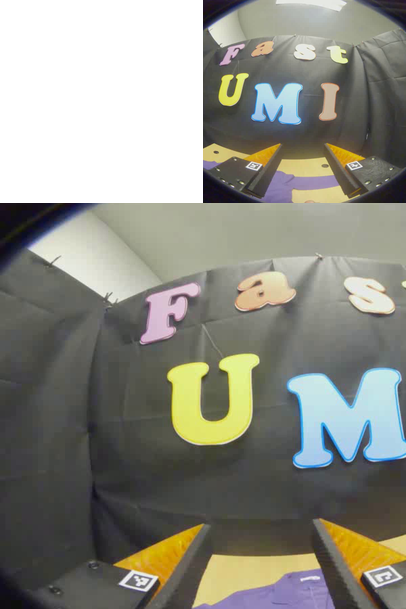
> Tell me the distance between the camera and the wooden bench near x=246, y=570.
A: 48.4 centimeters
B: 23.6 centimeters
A
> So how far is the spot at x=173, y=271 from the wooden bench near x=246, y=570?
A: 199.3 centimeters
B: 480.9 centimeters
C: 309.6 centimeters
C
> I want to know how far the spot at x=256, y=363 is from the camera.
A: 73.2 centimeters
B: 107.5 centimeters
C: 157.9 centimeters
A
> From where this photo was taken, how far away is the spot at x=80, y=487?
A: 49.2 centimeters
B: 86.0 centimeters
B
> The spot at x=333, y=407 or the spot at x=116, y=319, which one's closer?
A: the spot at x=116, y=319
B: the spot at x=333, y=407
B
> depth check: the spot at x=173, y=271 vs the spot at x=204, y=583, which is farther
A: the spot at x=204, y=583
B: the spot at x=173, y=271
B
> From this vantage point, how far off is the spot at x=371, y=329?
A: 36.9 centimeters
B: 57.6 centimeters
B
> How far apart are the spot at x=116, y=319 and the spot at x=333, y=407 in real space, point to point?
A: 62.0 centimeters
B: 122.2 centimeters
B
